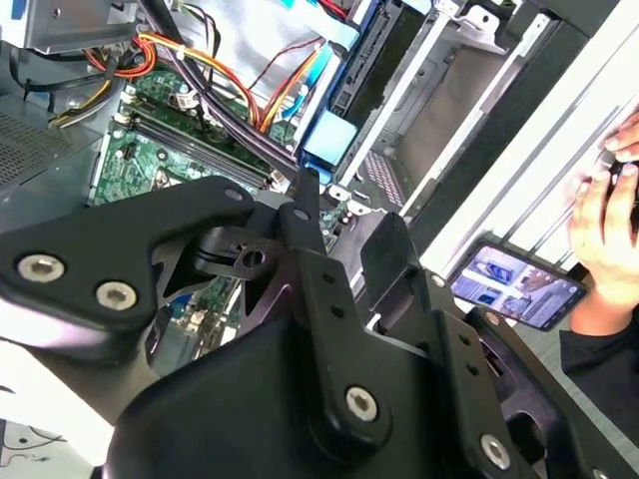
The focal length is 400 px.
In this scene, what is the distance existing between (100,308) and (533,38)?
0.221 meters

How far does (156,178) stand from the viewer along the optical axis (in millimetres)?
387

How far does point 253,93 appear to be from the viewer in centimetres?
36.5

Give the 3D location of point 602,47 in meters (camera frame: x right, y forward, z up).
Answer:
(0.250, 0.344, 0.168)

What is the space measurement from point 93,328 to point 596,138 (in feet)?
1.518

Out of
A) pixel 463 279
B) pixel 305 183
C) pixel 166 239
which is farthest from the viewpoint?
pixel 463 279

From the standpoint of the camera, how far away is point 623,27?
1.104ft

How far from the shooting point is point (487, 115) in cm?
20.9

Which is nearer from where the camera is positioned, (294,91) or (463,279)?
(294,91)

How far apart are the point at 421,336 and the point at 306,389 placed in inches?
1.68

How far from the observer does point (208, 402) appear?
0.061 metres

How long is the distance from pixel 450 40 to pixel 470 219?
0.184m

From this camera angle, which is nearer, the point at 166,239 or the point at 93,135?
the point at 166,239

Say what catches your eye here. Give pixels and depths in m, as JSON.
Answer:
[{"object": "blue carrier", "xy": [329, 141], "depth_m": 0.230}]

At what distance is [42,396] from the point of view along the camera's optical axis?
2.49 inches

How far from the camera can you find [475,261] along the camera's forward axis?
443mm

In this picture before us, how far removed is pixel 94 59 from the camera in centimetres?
29.8

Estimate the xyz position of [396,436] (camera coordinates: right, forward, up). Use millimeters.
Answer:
(14, 70, -35)
